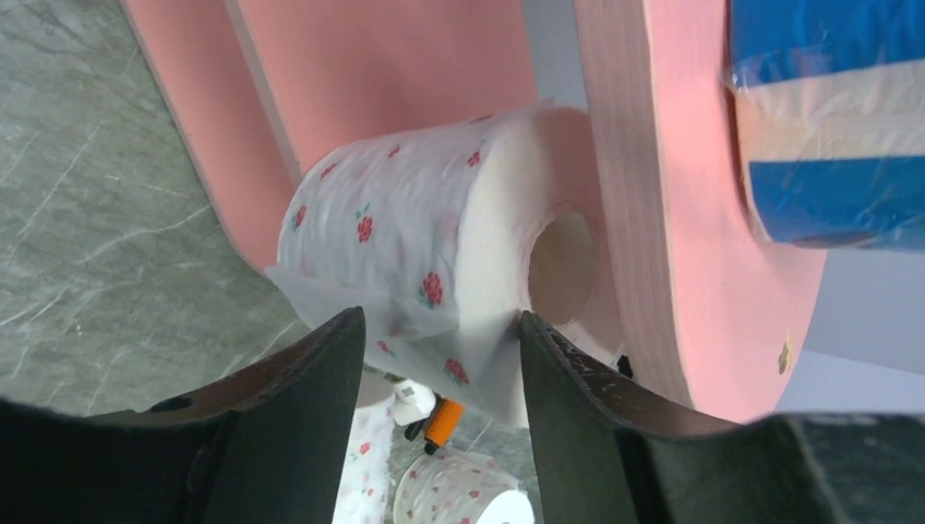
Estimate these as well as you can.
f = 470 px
Moving straight along its axis, the tool tip reaches the level of the rose-dotted paper towel roll seen at [454, 490] after 4.6 cm.
